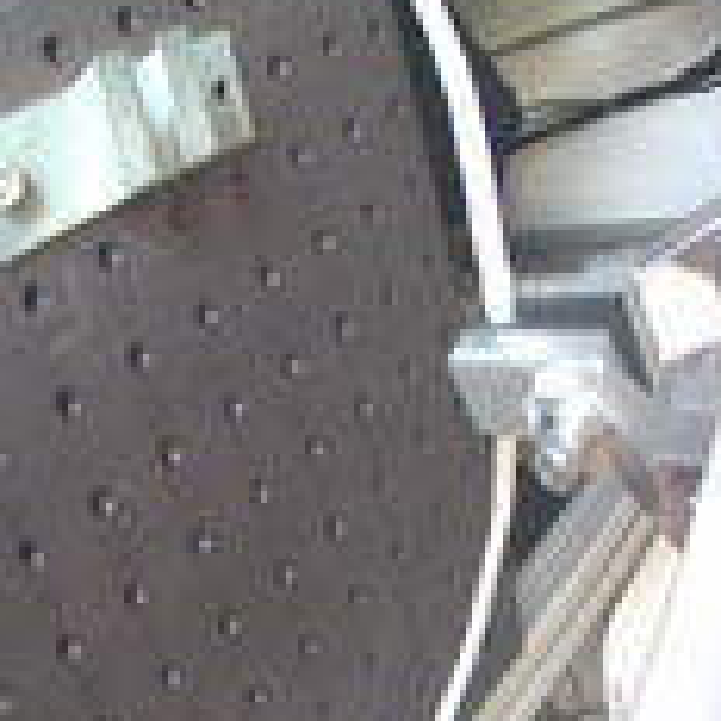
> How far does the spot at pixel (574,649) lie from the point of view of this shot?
The depth is 38.6 centimeters.
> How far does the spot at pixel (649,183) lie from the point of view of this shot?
The depth is 88.4 centimeters.
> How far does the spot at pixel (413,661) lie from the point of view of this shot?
The depth is 27.2 centimeters.
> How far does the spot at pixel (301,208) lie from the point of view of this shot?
The depth is 22.7 centimeters.
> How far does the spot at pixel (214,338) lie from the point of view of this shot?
The depth is 20.8 centimeters.
